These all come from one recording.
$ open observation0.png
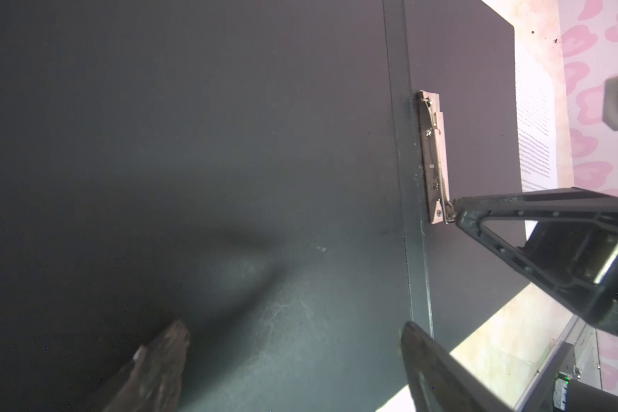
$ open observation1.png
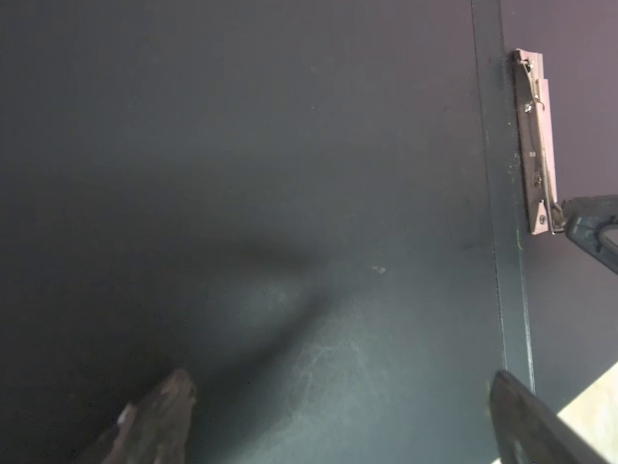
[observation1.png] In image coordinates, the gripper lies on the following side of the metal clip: left.
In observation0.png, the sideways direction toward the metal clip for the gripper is right.
